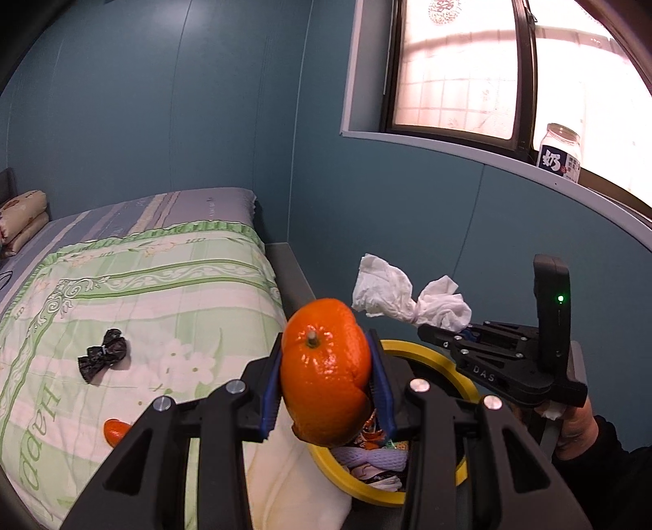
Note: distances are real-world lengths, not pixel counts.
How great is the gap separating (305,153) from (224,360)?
1299 millimetres

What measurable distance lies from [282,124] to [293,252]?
0.924 m

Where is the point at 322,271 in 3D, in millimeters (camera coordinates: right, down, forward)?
(-21, -30, 1239)

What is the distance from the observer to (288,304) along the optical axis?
131.4cm

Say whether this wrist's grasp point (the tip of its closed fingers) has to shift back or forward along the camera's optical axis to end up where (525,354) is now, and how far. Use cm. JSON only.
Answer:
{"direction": "forward", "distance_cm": 2.1}

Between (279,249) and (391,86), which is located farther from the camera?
(279,249)

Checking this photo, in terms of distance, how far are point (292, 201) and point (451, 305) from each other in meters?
1.633

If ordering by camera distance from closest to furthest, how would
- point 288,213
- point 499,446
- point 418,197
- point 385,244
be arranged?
point 499,446 < point 418,197 < point 385,244 < point 288,213

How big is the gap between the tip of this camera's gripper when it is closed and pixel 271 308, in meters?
0.420

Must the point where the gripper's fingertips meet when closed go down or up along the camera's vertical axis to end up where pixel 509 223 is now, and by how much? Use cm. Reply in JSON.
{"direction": "up", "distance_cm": 12.4}

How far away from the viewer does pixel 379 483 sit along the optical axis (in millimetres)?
342

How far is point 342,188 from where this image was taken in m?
0.923

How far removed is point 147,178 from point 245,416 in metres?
1.858

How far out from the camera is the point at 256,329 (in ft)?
1.432

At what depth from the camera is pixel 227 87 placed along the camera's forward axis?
3.840ft

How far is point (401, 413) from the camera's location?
6.7 centimetres

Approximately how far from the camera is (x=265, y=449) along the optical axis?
0.827 feet

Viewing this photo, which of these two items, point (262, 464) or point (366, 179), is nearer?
point (262, 464)

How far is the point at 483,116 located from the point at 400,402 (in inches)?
28.89

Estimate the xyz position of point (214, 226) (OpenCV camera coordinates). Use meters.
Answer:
(-0.428, -0.195, 0.874)

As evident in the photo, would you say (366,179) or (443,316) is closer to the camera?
(443,316)

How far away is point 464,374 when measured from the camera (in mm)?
165

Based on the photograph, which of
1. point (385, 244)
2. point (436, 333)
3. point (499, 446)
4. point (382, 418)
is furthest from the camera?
point (385, 244)

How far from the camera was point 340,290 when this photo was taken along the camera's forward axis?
3.459ft

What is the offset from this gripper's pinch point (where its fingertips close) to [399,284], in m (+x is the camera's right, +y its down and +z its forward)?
(0.076, -0.027, 0.121)

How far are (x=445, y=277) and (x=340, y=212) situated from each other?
760 mm

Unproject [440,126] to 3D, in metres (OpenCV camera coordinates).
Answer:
(0.359, -0.474, 0.622)
